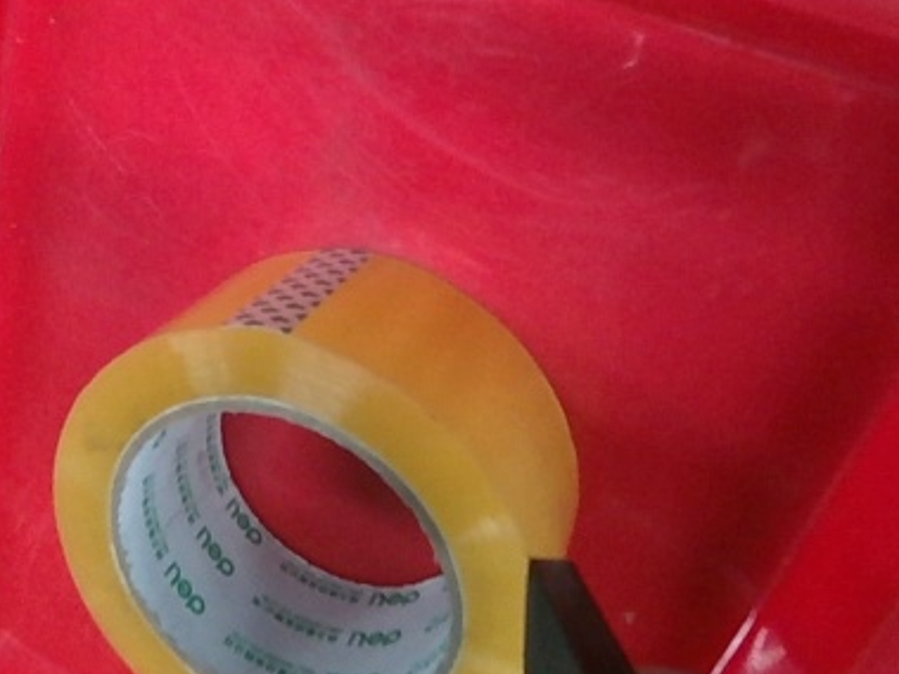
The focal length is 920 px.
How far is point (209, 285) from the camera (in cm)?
23.6
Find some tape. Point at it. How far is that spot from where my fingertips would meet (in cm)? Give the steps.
Where the fingertips would meet: at (265, 580), depth ~ 16.4 cm
Tape: at (323, 516), depth ~ 24.6 cm
Forward = object depth - fingertip depth = 24.6 - 16.4 = 8.2 cm
Right of the fingertips ~ 1.0 cm
Down from the fingertips ~ 1.3 cm
Straight-line distance = sqrt(forward**2 + right**2 + down**2) = sqrt(8.2**2 + 1.0**2 + 1.3**2) = 8.4 cm
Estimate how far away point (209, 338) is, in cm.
18.1
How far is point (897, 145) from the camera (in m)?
0.168
